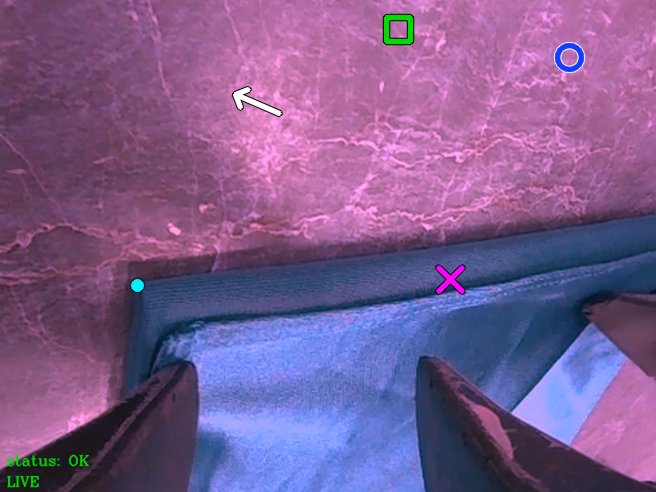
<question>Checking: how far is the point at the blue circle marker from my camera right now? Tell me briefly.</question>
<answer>Depth: 17.0 cm.</answer>
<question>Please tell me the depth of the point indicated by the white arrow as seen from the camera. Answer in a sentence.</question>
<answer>The camera is 11.9 cm from the point indicated by the white arrow.</answer>
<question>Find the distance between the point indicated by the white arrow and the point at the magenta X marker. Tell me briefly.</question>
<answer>Somewhere around 9.1 cm.</answer>
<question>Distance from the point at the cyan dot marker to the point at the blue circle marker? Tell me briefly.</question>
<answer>Looks like 11.9 cm.</answer>
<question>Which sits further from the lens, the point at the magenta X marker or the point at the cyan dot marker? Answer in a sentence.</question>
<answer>The more distant is the point at the magenta X marker.</answer>
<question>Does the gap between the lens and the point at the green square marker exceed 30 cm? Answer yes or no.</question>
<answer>no</answer>
